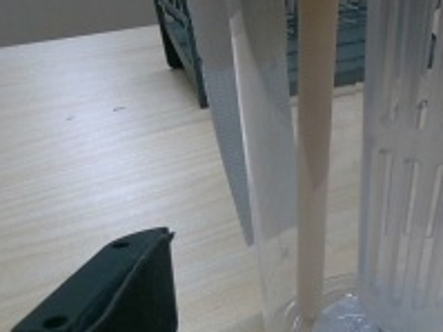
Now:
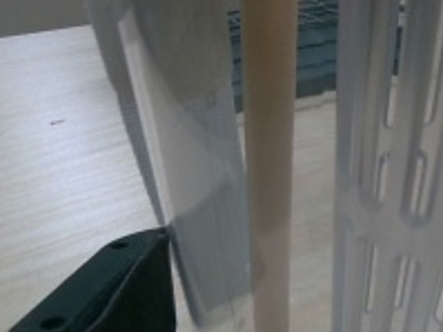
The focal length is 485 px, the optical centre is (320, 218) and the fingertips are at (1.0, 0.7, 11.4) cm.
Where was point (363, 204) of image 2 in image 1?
[383, 125]
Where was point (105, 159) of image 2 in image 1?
[162, 138]
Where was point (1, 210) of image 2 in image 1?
[74, 178]
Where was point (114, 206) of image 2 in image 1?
[170, 176]
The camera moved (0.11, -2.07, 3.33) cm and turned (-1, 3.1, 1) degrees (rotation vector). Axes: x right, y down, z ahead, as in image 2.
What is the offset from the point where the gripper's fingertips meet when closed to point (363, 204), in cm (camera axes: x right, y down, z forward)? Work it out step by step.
In image 1: (383, 125)
Lens distortion: small
With the camera's turn undone = (383, 125) rotated by (1, -3.1, -1) degrees = (355, 116)
Parallax in y = 116 - 204 = -88 px
Pixels from centre = 116 - 218 = -102 px
Depth = (focal length × move down - pixels from centre × move ahead) / parallax = (485 × (-2.07) - (-102) × 3.33) / (-88) = (-1003.95 - (-339.66)) / (-88) = -664.29 / (-88) = 7.5 cm
Right of the camera = (x - centre x) × depth / focal length = (363 - 320) × 7.5 / 485 = 0.7 cm
Down from the camera = (y - centre y) × depth / focal length = (204 - 218) × 7.5 / 485 = -0.2 cm
From the fingertips = (right, down, depth) - fingertips = (0.7, -0.2, 7.5) - (1.0, 0.7, 11.4) = (-0.3, -0.9, -3.9) cm
If I closed now, would that point be between the fingertips? no
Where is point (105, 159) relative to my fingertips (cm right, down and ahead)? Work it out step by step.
In image 1: (162, 138)
Lens distortion: small
With the camera's turn undone = (162, 138) rotated by (1, -3.1, -1) degrees = (130, 131)
Parallax in y = 131 - 159 = -28 px
Pixels from centre = 131 - 218 = -87 px
Depth = (focal length × move down - pixels from centre × move ahead) / parallax = (485 × (-2.07) - (-87) × 3.33) / (-28) = (-1003.95 - (-289.71)) / (-28) = -714.24 / (-28) = 25.5 cm
Right of the camera = (x - centre x) × depth / focal length = (105 - 320) × 25.5 / 485 = -11.3 cm
Down from the camera = (y - centre y) × depth / focal length = (159 - 218) × 25.5 / 485 = -3.1 cm
From the fingertips = (right, down, depth) - fingertips = (-11.3, -3.1, 25.5) - (1.0, 0.7, 11.4) = (-12.3, -3.8, 14.1) cm
If I closed now, would that point be between the fingertips? no
